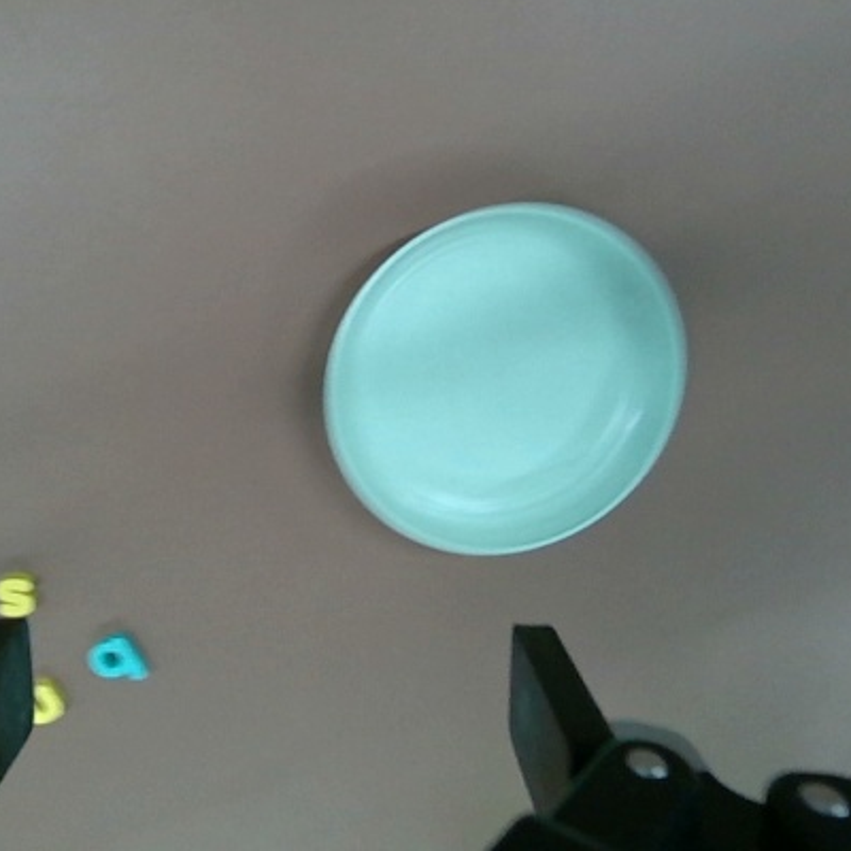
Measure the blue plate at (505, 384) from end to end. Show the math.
True size ≈ 20.4 cm
Endpoints: (373, 511), (638, 246)
Apparent size = √((638 − 373)² + (511 − 246)²) = 375 px
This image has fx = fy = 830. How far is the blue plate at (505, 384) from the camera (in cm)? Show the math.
Distance = focal length × true size ÷ apparent size = 830 × 20.4 ÷ 375 = 45.2 cm
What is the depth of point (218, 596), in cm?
48.9
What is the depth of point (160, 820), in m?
0.527
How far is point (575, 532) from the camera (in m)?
0.476
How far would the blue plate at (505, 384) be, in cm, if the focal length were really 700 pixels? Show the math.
Distance = focal length × true size ÷ apparent size = 700 × 20.4 ÷ 375 = 38.1 cm
